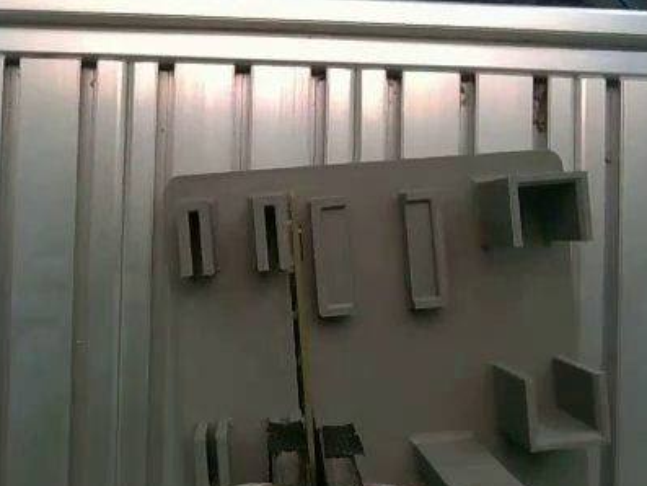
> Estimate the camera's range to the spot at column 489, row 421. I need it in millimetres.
Estimated at 341 mm.
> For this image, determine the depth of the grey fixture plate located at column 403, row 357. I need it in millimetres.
Approximately 337 mm.
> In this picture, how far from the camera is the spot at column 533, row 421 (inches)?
It's roughly 12.1 in from the lens.
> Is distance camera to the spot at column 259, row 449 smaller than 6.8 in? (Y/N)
N
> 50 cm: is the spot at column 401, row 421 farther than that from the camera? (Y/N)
N
